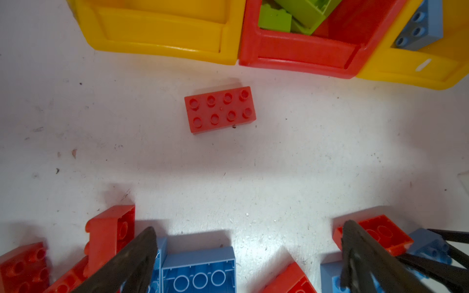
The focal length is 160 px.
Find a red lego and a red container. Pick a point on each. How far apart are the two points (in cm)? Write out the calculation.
Red lego: at (222, 109), depth ≈ 15.5 cm
Red container: at (334, 52), depth ≈ 14.9 cm
Gap in the image plane ≈ 11.3 cm
Depth gap = 15.5 - 14.9 = 0.6 cm
Straight-line distance = √(gap in the image plane² + depth gap²) = √(11.3² + 0.6²) = 11.3 cm
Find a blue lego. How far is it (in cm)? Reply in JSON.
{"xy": [422, 32], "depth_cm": 17.9}
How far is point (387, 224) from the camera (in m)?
0.183
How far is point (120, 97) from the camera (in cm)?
16.0
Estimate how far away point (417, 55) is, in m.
0.157
